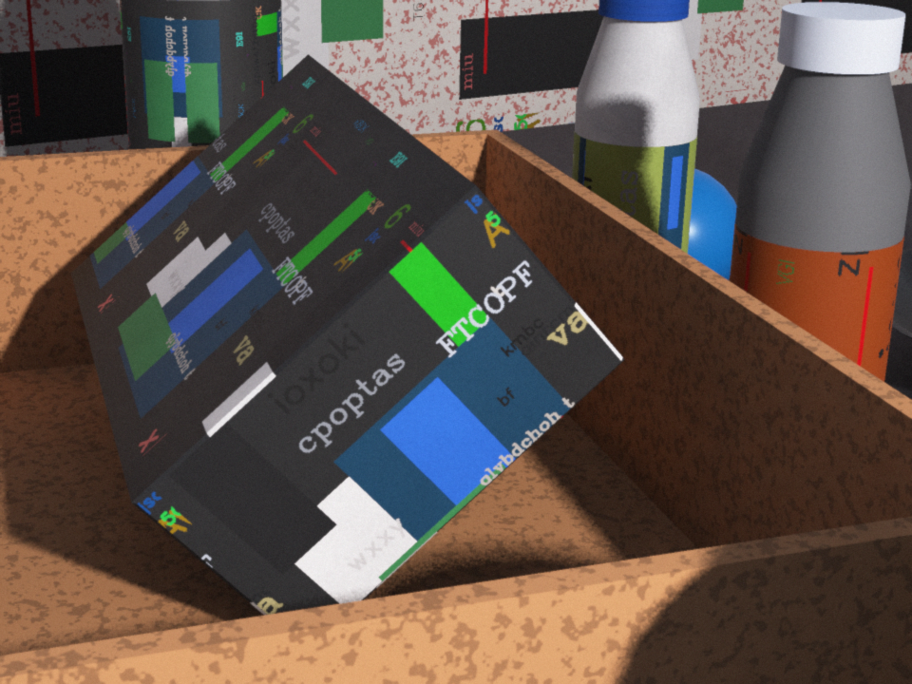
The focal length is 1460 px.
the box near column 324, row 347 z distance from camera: 12 inches
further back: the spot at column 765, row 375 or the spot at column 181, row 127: the spot at column 181, row 127
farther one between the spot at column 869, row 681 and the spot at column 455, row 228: the spot at column 455, row 228
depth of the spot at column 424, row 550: 15 inches
